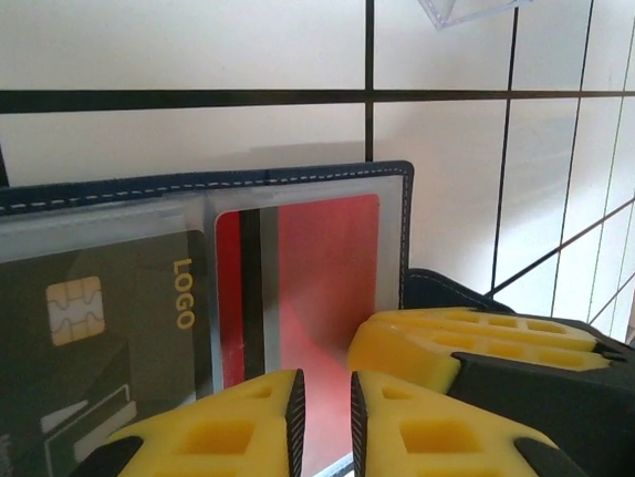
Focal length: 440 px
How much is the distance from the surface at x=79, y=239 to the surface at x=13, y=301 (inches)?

0.5 in

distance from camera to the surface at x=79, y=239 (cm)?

7.6 cm

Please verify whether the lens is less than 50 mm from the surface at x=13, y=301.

No

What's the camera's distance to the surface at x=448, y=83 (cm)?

16.4 cm

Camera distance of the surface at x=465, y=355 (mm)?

98 mm

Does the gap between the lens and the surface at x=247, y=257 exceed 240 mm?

No

